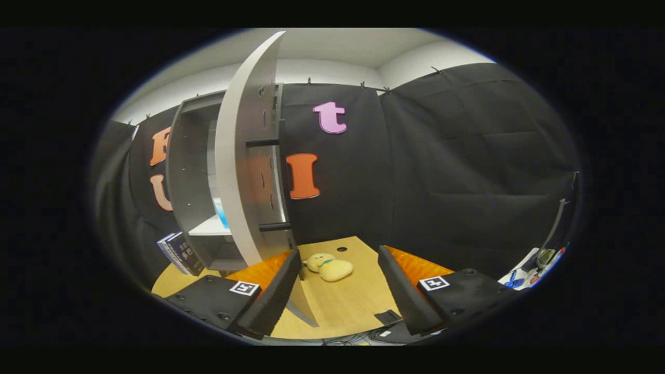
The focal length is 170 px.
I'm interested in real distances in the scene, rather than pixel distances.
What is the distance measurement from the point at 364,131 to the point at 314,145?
35.8 cm

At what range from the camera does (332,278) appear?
61.8 centimetres

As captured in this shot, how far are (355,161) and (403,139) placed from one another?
0.384m

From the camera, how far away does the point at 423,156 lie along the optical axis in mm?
920

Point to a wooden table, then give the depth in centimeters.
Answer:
[343, 306], 45.9 centimeters

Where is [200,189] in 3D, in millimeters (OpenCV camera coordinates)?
(-609, -20, 592)

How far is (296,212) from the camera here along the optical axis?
102.2 cm

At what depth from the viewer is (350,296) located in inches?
20.13

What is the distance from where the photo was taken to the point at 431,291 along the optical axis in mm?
67

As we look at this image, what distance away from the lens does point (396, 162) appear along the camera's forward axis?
111.3cm

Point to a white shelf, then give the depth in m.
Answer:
[210,226], 0.552 m

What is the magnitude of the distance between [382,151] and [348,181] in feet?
1.115

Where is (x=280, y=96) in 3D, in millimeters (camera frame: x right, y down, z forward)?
(-185, -380, 467)

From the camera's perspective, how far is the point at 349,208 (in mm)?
1100

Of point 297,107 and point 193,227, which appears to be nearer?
point 193,227

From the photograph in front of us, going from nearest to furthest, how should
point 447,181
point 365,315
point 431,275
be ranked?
point 431,275, point 365,315, point 447,181

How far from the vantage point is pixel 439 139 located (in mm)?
805

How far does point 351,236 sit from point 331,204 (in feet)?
0.923

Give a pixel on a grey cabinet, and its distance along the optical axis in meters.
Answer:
(195,171), 0.550 meters

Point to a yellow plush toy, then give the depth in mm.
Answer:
[328,267], 669 mm
